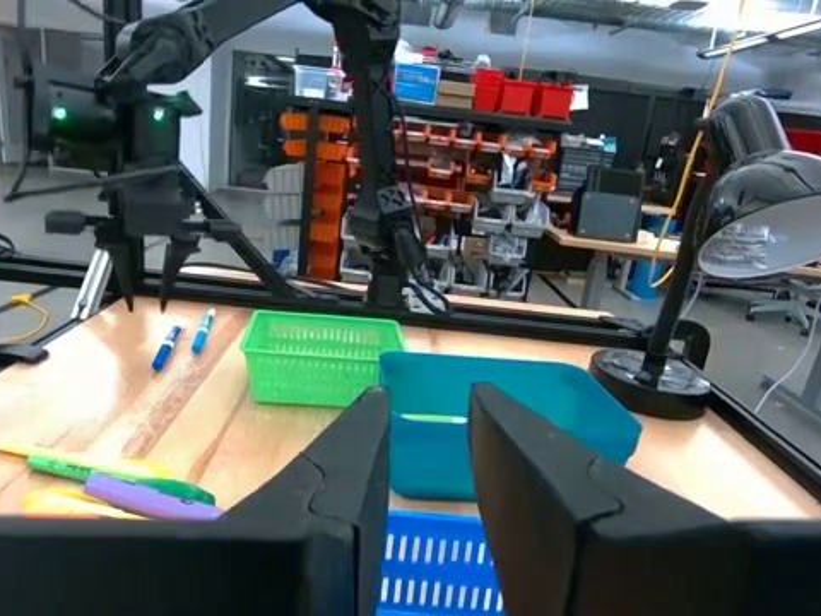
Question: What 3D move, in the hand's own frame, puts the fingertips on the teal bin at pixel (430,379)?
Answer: right 0.042m / down 0.175m / forward 0.346m

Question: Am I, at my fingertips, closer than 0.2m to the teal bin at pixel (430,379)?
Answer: no

